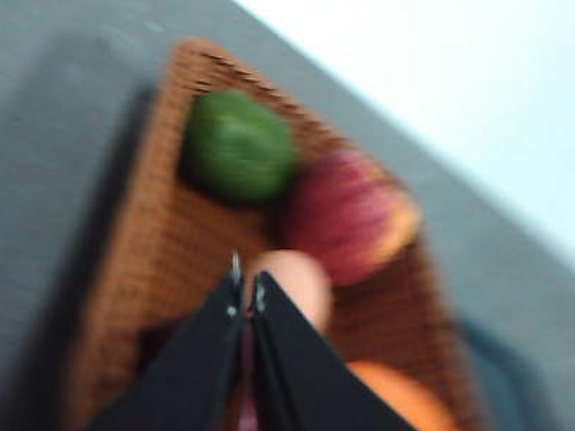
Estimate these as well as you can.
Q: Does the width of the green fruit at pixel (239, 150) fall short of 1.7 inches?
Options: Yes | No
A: No
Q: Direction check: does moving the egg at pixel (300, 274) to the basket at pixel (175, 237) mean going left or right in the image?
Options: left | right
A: left
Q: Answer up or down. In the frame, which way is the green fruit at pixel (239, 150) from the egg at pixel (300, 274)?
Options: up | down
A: up
